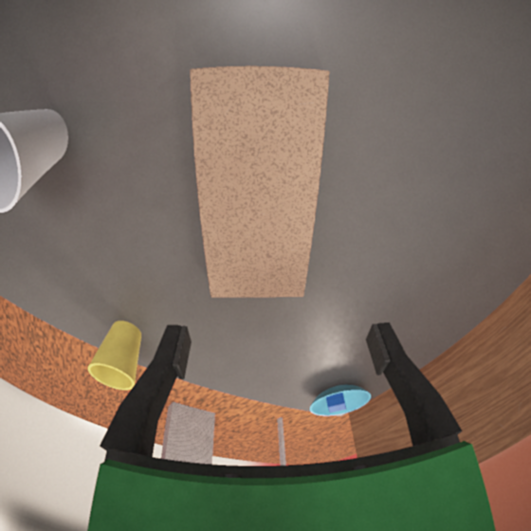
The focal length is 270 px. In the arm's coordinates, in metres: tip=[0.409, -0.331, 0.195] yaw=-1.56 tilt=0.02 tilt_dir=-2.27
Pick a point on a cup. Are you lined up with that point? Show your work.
Cup: pixel (31, 150)
Spot straight below the gripper: (268, 203)
Gap right in the image ≈ -0.178 m
Gap up in the image ≈ 0.076 m
Image right, in the arm's axes = (cos(yaw), sin(yaw)) = (cos(-1.56), sin(-1.56)) = (0.011, -1.000)
Image up, in the arm's axes = (-sin(yaw), cos(yaw)) = (1.000, 0.011)
Move = gap right × image right + gap up × image up = -0.178 × (0.011, -1.000) + 0.076 × (1.000, 0.011) = (0.074, 0.179) m
New position = tip + move = (0.409, -0.331) + (0.074, 0.179) = (0.483, -0.152) m
Distance to move = √(0.074² + 0.179²) = 0.194 m
Lined up (within 0.02 m)? 0.194 ≥ 0.02, so no
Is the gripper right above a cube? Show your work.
Cube: pixel (336, 402)
Spot straight below the gripper: (268, 203)
Gap right in the image ≈ 0.137 m
Gap up in the image ≈ -0.381 m
Image right, in the arm's axes = (cos(yaw), sin(yaw)) = (cos(-1.56), sin(-1.56)) = (0.011, -1.000)
Image up, in the arm's axes = (-sin(yaw), cos(yaw)) = (1.000, 0.011)
Move = gap right × image right + gap up × image up = 0.137 × (0.011, -1.000) + (-0.381) × (1.000, 0.011) = (-0.379, -0.141) m
New position = tip + move = (0.409, -0.331) + (-0.379, -0.141) = (0.030, -0.472) m
Distance to move = √((-0.379)² + (-0.141)²) = 0.404 m
Lined up (within 0.02 m)? 0.404 ≥ 0.02, so no
